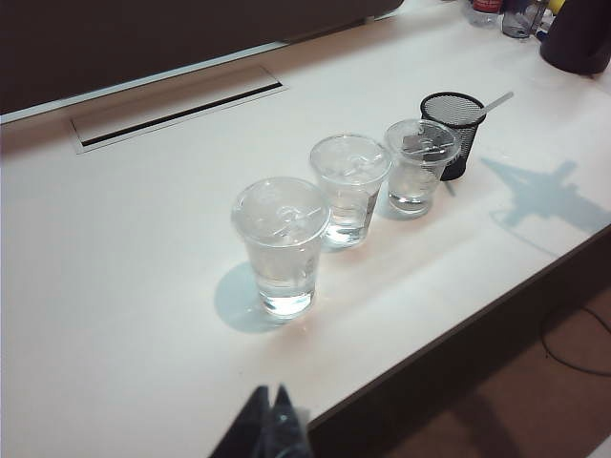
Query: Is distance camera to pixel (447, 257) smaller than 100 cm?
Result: yes
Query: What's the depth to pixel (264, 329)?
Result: 49.0 cm
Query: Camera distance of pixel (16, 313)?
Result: 50.2 cm
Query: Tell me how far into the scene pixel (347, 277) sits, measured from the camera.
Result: 54.0 cm
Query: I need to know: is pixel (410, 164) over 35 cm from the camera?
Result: yes
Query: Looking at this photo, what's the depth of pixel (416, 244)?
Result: 57.7 cm
